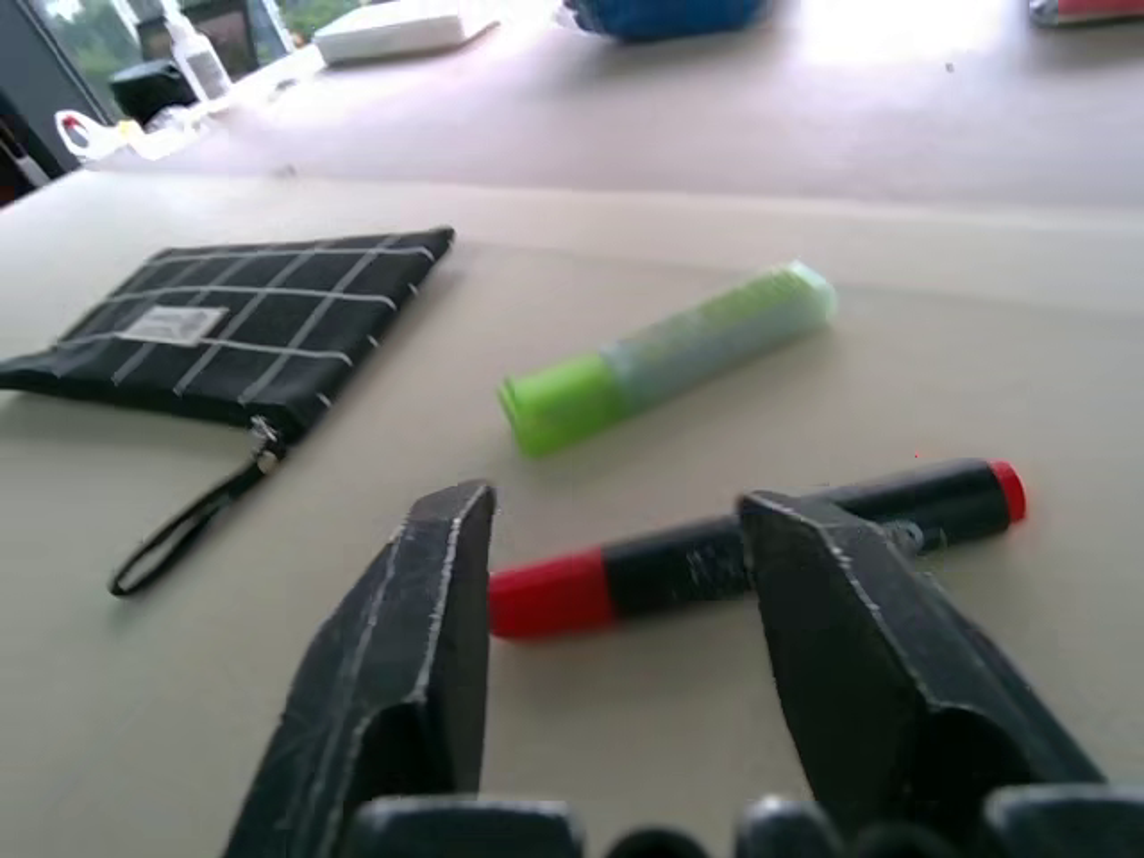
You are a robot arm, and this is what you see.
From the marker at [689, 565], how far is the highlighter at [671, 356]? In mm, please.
71 mm.
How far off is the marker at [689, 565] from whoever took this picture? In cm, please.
16.2 cm.
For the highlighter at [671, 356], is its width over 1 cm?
Yes.
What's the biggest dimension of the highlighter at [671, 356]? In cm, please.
10.7 cm.
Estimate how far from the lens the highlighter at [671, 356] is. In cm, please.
21.0 cm.
